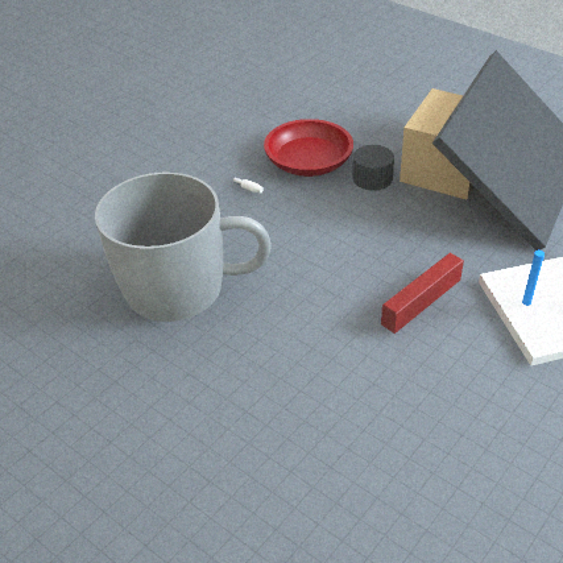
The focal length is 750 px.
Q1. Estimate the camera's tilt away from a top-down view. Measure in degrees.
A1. 46

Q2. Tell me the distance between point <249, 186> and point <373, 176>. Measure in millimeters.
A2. 120

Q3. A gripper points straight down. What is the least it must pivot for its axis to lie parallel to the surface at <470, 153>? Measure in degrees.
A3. 53

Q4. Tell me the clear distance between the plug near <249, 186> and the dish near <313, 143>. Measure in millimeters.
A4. 28

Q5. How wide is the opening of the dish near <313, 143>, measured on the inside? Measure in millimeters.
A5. 81

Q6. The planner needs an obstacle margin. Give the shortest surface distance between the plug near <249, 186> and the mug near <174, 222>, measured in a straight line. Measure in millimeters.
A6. 100

